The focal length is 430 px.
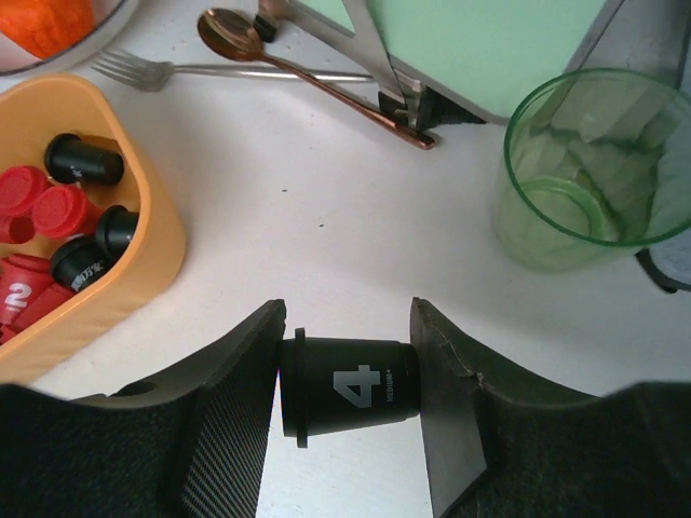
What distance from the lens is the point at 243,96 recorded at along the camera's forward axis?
0.319 meters

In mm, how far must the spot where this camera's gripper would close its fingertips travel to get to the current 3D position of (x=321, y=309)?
115

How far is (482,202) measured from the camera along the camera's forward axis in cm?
26.6

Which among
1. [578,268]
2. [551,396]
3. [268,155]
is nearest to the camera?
[551,396]

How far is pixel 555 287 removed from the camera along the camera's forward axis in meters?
0.244

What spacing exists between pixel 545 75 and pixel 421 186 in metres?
0.098

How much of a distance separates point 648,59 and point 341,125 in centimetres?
20.1

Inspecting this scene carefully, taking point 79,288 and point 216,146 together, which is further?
point 216,146

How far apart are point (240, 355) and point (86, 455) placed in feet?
0.164

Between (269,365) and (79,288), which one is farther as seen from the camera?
(79,288)

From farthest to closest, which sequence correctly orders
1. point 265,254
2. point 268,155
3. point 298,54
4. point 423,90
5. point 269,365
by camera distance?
point 298,54
point 268,155
point 265,254
point 423,90
point 269,365

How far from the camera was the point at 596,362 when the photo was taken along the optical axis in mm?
230

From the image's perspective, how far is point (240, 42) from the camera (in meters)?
0.315

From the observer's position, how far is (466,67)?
0.723 feet

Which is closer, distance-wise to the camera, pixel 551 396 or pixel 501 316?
pixel 551 396

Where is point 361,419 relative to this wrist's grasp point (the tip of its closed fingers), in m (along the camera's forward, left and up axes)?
(-0.023, -0.009, -0.029)

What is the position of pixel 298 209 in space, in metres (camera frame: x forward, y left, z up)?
(0.285, 0.034, 0.035)

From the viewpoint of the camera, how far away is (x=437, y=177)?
275 mm

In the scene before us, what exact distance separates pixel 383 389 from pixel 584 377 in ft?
0.519

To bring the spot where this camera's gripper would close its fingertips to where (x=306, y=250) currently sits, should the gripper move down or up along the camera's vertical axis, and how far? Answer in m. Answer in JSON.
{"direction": "up", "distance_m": 0.025}

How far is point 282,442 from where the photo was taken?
0.244 metres

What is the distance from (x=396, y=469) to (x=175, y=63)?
337mm

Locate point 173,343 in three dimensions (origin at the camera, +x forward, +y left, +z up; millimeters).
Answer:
(272, 113, -53)

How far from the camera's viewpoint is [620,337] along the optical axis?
9.11 inches

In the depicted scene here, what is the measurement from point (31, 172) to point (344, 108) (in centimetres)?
21.1

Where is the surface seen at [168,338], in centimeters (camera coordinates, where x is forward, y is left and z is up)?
(27.3, 11.6, -4.9)

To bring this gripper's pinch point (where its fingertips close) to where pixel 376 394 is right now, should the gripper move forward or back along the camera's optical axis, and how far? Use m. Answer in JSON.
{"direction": "back", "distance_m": 0.023}
